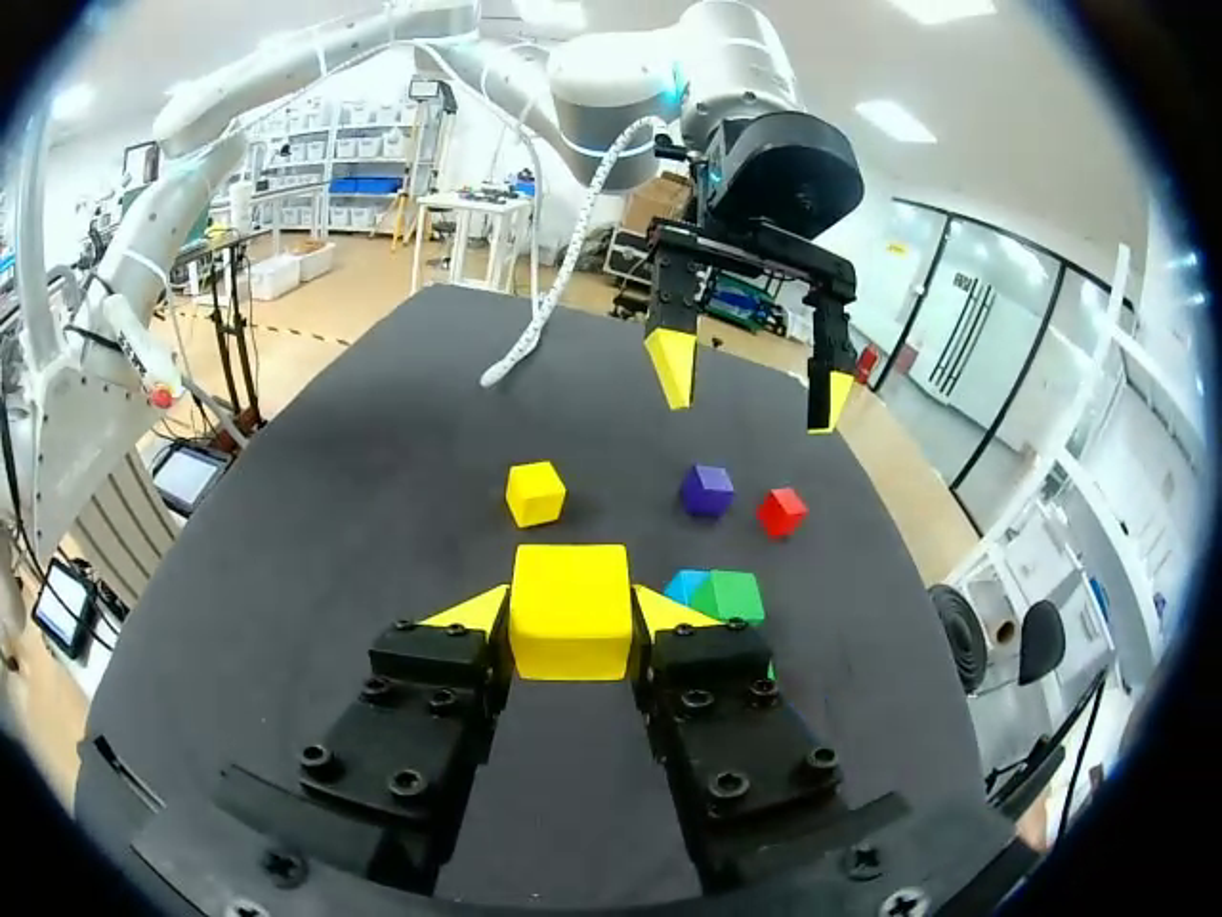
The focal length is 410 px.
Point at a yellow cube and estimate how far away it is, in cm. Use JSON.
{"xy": [569, 600], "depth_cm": 8.9}
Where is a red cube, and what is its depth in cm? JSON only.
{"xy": [783, 511], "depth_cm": 31.2}
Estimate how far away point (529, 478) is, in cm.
26.6
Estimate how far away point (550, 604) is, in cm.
8.8
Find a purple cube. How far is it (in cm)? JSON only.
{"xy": [707, 491], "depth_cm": 30.9}
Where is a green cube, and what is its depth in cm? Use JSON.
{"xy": [728, 597], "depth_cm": 19.0}
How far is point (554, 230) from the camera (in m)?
3.659
